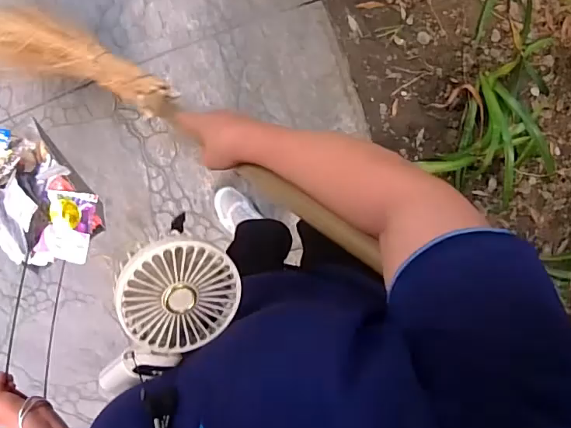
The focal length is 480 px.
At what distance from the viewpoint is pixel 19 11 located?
97.6 centimetres

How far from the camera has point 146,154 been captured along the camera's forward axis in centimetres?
129.2

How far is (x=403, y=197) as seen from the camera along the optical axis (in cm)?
39.1

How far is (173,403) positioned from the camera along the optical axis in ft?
0.956

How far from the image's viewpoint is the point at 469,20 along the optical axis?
1.253m

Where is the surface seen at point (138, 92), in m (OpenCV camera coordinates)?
(-0.231, -0.188, 0.711)

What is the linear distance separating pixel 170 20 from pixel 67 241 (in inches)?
26.87

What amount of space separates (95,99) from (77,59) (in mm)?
426

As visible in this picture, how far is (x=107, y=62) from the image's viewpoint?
779 mm

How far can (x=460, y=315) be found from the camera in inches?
10.09

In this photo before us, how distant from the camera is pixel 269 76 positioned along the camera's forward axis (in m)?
1.272

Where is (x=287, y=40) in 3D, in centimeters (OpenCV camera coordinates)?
(0.9, -47.1, 125.5)

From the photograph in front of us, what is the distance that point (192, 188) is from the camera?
1302mm

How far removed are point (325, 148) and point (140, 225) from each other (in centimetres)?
99.5

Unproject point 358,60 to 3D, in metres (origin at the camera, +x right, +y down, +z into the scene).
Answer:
(0.212, -0.428, 1.302)
